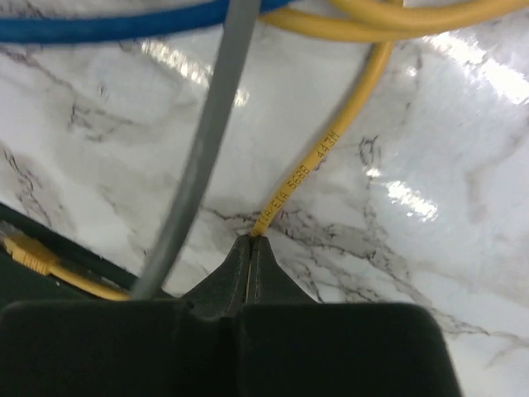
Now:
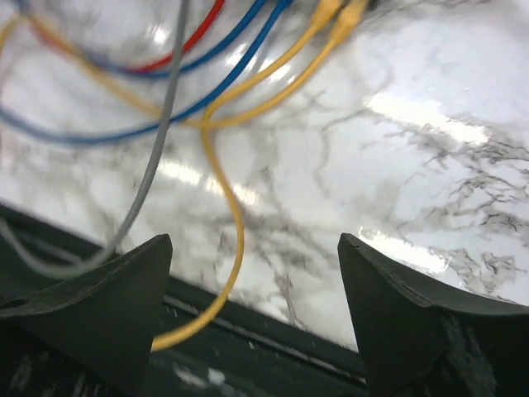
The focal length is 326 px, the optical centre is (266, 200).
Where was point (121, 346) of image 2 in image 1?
on the gripper
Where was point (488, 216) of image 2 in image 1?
out of view
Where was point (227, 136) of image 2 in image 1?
[304, 51]
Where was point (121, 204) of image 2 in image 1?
[49, 150]
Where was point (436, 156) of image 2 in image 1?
out of view
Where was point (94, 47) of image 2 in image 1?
out of view
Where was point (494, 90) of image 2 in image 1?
out of view
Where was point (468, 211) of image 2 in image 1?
out of view
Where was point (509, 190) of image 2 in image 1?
out of view
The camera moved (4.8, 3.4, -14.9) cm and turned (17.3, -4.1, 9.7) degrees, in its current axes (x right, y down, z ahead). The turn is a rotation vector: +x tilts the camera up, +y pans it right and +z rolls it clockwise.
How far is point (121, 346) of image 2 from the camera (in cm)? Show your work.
Match in image 1: it moves with the camera, so can't triangulate
Depth ~ 10.0 cm
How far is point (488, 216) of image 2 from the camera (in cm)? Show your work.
Match in image 1: out of view, so can't triangulate
Depth ~ 25.2 cm
